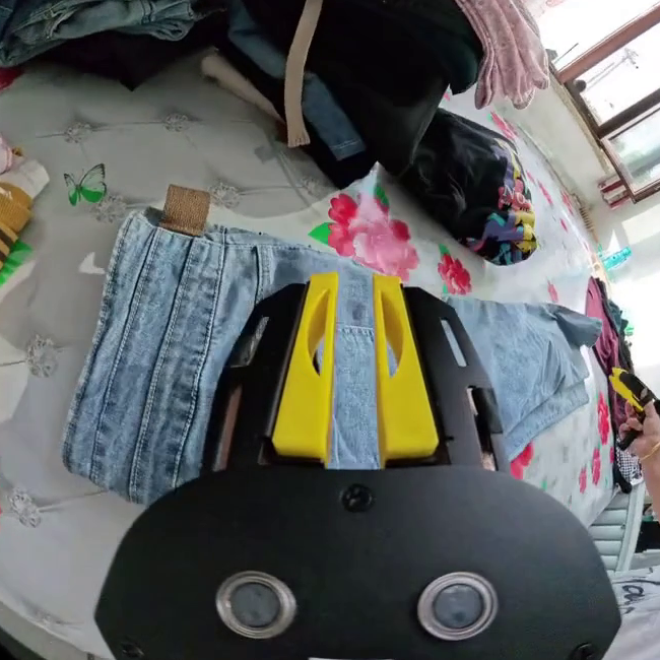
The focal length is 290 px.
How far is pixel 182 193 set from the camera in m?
0.205

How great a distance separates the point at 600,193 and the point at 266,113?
8.294 ft

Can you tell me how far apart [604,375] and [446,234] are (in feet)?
3.351

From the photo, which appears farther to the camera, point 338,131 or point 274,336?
point 338,131

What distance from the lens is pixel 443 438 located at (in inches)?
2.62

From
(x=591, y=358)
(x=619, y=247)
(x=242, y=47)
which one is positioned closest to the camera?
(x=242, y=47)

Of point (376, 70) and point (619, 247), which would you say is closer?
point (376, 70)

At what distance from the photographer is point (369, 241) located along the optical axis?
0.353m

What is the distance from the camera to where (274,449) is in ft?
0.230

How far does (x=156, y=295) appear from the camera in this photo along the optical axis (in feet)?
0.664

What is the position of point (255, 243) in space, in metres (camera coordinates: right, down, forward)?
(-0.068, -0.076, 0.245)

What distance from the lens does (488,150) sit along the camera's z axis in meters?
0.393

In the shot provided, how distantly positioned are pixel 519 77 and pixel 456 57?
0.097 meters

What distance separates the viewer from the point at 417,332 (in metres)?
0.092

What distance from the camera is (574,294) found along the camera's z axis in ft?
2.564

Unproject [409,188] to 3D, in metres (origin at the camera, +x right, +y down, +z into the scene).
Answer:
(0.124, -0.222, 0.402)

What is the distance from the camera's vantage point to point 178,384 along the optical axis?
0.194 m

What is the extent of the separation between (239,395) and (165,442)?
150 millimetres

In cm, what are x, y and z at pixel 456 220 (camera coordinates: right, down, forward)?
(20.5, -17.3, 41.0)

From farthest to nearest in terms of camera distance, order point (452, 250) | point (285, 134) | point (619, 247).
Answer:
point (619, 247) → point (452, 250) → point (285, 134)

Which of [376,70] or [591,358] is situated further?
[591,358]

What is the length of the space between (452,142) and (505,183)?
0.399 ft

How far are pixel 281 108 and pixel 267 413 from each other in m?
0.353
